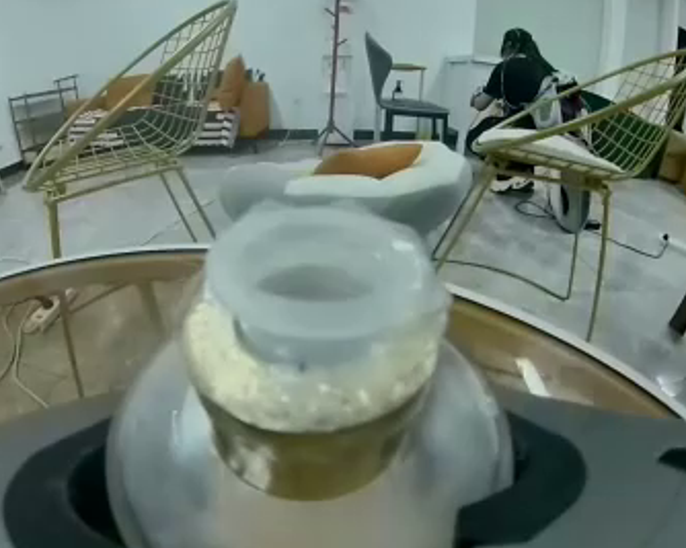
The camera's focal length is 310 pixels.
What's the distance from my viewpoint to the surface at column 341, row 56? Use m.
2.16 m
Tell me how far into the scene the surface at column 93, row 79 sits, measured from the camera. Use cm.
213 cm
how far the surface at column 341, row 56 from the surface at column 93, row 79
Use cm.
250 cm
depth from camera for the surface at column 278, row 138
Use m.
2.66 m
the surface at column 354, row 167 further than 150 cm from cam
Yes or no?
no
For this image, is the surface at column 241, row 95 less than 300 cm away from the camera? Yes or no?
yes
